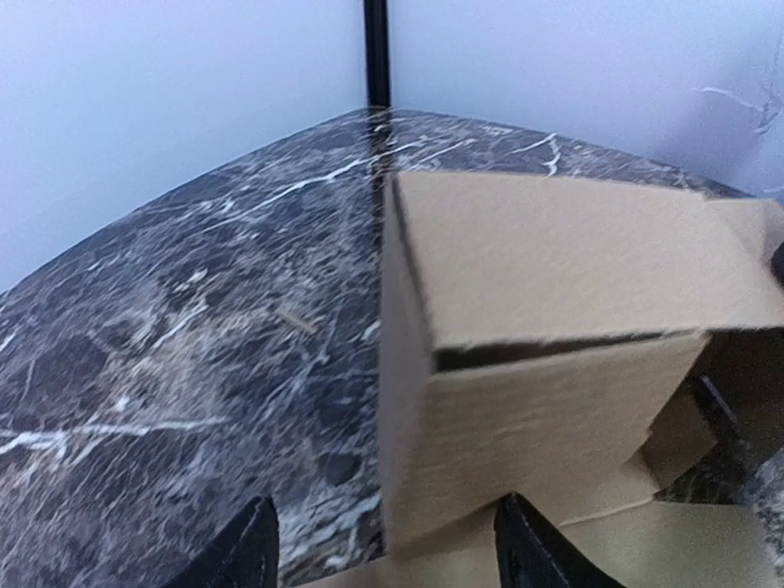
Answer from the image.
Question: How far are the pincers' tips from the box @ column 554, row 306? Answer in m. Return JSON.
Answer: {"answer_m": 0.063}

